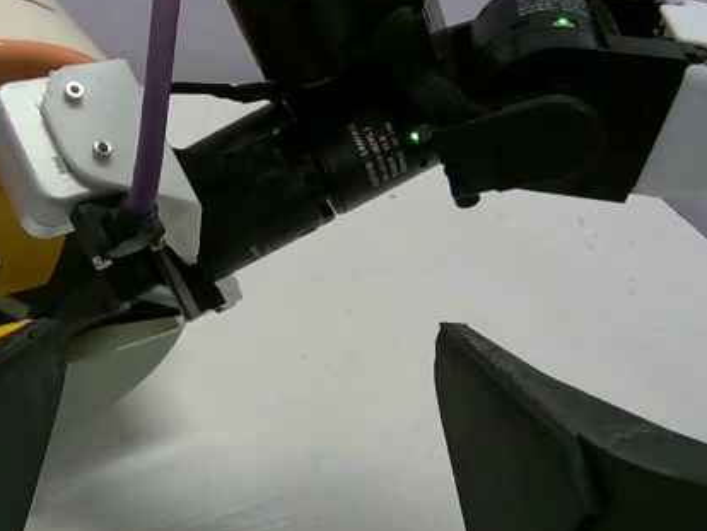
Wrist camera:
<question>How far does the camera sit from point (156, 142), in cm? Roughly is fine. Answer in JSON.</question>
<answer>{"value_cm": 18}</answer>
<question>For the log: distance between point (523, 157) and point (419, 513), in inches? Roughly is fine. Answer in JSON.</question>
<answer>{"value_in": 12}</answer>
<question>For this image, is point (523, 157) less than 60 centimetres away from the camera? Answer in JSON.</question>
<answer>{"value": true}</answer>
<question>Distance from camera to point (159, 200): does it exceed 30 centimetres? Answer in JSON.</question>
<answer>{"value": false}</answer>
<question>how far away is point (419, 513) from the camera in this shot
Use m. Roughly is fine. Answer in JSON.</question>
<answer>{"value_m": 0.47}</answer>
